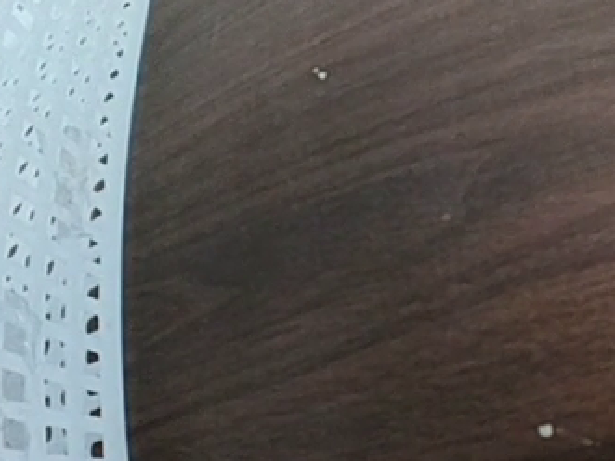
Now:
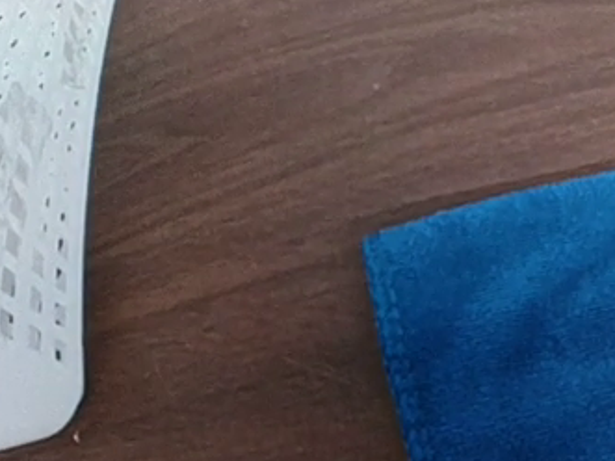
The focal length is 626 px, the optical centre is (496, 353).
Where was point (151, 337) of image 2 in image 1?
out of view
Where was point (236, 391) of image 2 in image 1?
out of view
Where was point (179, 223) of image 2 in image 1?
[222, 409]
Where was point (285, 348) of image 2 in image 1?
out of view
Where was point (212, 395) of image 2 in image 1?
out of view
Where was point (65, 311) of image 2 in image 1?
out of view
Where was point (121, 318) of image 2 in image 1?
out of view
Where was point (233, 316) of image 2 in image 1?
out of view
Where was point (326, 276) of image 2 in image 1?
out of view
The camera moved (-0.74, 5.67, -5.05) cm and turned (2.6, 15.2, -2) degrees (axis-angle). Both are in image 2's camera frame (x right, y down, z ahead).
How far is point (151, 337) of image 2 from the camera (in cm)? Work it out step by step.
Same point in image 1: out of view, so can't triangulate
Depth ≈ 16.6 cm
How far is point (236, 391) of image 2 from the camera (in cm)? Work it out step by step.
Same point in image 1: out of view, so can't triangulate
Depth ≈ 16.0 cm
